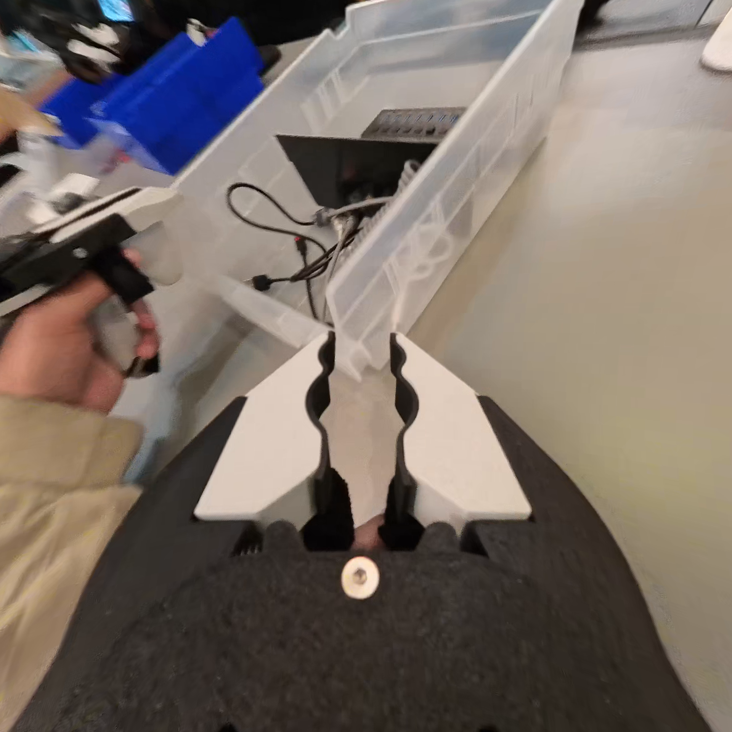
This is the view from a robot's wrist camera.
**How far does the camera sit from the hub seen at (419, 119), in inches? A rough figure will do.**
12 in

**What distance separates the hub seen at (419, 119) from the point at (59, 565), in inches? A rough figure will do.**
18 in

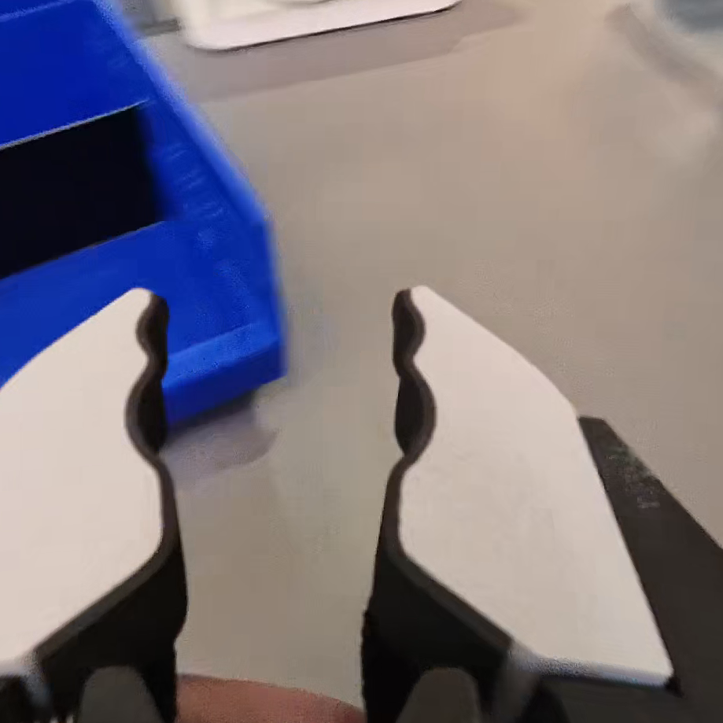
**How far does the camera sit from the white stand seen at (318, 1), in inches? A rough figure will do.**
20 in

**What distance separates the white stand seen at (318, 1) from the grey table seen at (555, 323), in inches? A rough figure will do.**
15 in

